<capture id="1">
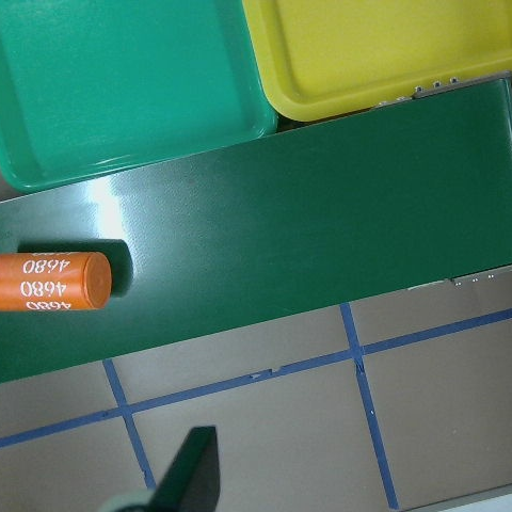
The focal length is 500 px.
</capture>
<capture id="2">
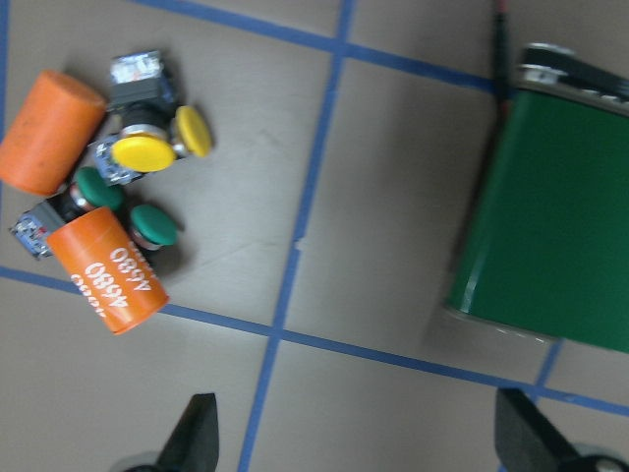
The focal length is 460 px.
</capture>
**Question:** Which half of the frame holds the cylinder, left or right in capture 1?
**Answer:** Left

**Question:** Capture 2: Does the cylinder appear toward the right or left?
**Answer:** Left

